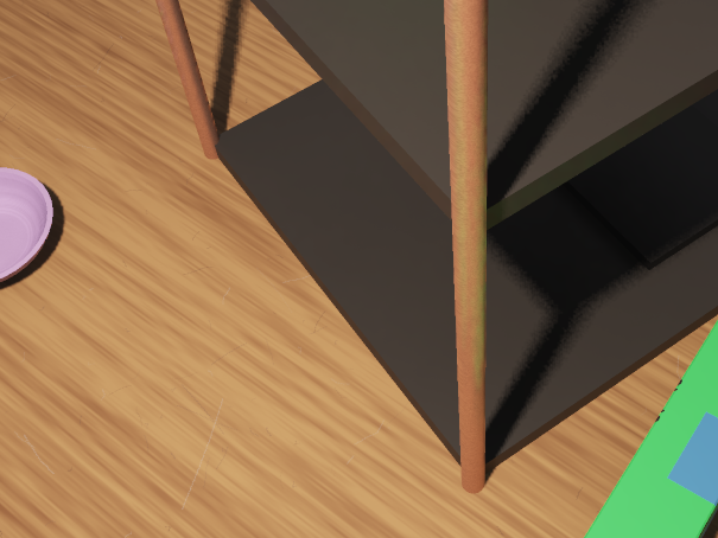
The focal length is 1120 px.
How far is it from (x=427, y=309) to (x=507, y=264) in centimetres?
4.8

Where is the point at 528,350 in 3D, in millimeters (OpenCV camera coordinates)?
(81, 39, 537)

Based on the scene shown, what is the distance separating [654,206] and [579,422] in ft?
0.40

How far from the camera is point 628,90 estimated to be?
36.7cm

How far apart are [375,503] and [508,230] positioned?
6.21 inches

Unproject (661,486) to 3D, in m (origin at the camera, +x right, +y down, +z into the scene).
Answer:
(0.123, 0.089, 0.455)

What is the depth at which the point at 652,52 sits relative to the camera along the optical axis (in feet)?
1.23

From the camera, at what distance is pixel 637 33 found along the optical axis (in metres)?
0.38

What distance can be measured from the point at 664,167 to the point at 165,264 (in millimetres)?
268

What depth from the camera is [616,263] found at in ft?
1.83

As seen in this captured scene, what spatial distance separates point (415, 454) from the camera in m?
0.52

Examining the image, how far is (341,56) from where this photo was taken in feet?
1.27

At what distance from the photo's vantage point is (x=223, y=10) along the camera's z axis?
0.70m

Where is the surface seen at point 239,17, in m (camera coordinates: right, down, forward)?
(-0.075, -0.157, 0.697)

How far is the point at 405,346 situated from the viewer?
1.785 ft

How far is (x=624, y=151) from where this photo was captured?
590mm
